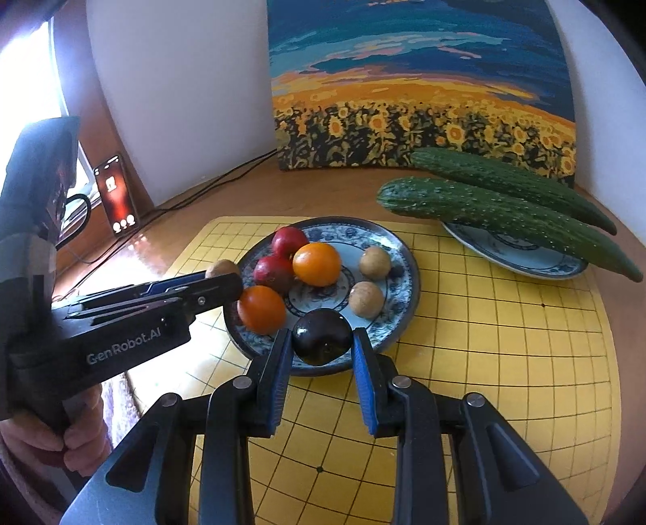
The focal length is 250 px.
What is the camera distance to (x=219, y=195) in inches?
14.96

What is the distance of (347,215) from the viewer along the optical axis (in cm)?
26.3

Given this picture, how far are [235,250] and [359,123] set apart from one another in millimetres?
245

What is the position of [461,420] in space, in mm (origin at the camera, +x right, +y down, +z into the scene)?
(45, 49, 61)

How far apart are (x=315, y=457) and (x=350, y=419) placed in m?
0.030

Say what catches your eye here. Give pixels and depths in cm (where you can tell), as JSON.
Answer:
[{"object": "brown fruit", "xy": [222, 267], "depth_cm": 15.8}, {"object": "yellow grid mat", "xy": [504, 343], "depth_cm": 12.9}, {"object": "sunflower painting", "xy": [420, 101], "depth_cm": 26.5}, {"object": "phone", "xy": [115, 194]}, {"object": "dark purple plum", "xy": [321, 336], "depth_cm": 10.9}]

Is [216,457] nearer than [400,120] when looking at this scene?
Yes

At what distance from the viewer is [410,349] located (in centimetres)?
14.5

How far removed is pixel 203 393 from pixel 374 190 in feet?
0.917

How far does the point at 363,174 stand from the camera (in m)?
0.328

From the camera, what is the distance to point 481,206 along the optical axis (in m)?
0.153

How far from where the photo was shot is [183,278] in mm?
153

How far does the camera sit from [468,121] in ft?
0.831

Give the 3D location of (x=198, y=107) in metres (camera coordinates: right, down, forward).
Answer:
(-0.238, -0.309, 0.353)

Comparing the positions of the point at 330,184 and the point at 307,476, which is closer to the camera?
the point at 307,476

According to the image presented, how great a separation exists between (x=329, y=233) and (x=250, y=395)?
0.175 metres

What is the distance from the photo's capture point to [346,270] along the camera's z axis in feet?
0.643

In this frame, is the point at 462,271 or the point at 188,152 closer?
the point at 462,271
